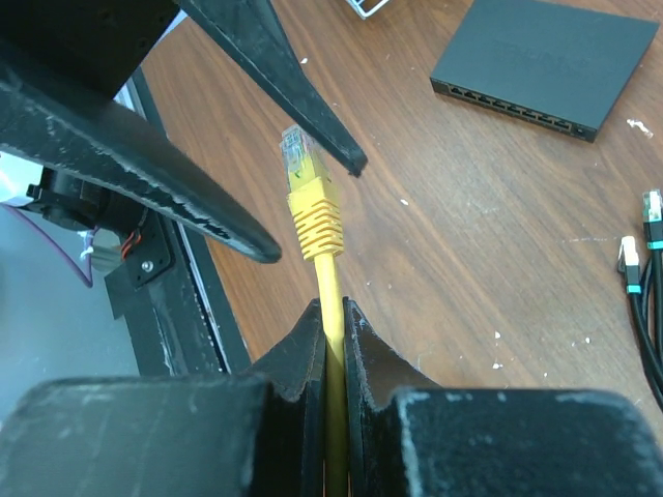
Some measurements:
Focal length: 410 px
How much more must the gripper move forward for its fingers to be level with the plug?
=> Roughly 7 mm
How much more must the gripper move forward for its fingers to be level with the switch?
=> Roughly 287 mm
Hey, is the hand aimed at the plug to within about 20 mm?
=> No
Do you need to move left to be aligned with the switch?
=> No
